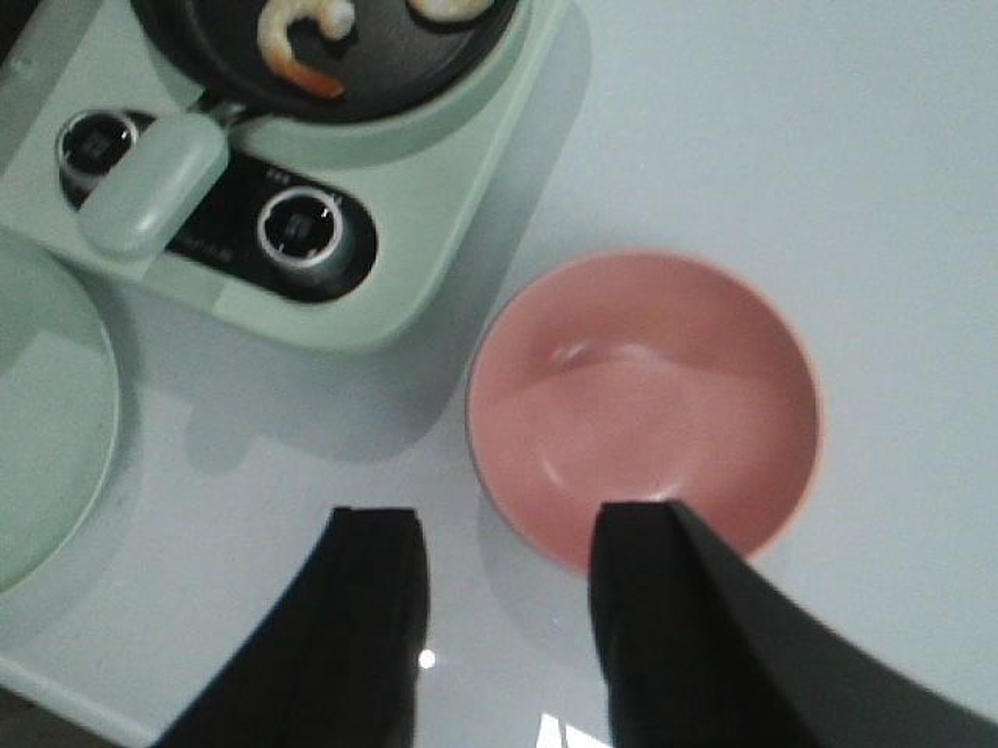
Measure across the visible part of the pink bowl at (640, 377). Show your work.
True size ≈ 13.2 cm
Opposite edges: (468, 424), (814, 386)
Size in pixels = √((814 - 468)² + (424 - 386)²) = 348 px
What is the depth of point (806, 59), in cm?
38.2
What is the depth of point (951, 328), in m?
0.355
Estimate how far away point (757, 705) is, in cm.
7.1
